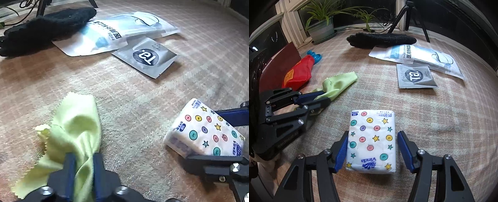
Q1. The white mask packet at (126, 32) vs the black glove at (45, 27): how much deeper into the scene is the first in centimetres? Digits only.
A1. 8.0

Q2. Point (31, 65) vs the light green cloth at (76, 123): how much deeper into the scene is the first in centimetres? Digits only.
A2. 5.9

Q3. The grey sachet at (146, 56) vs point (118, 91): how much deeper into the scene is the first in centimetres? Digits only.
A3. 5.1

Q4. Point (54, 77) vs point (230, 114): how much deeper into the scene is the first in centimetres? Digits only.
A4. 3.8

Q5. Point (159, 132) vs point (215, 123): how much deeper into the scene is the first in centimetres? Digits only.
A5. 2.1

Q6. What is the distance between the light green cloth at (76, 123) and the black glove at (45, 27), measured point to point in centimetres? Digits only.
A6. 12.8

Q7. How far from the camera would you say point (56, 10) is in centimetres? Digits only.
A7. 37.3

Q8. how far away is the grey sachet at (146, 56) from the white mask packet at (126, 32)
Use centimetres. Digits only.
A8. 5.7

